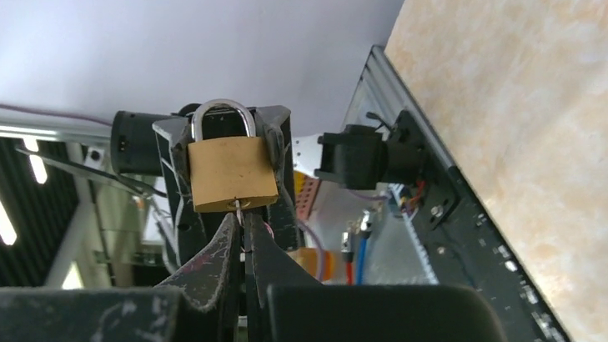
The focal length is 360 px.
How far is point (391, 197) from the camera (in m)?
0.599
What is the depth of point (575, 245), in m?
0.301
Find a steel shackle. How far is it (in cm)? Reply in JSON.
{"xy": [218, 103], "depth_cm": 17.9}
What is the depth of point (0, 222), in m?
3.048
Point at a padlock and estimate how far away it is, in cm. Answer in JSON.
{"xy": [233, 176], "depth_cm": 15.1}
